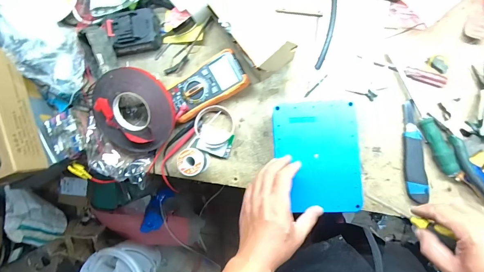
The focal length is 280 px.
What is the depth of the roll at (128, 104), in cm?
55.7
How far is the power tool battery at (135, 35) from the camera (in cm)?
59.8
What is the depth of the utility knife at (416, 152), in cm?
54.2
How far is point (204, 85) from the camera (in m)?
0.56
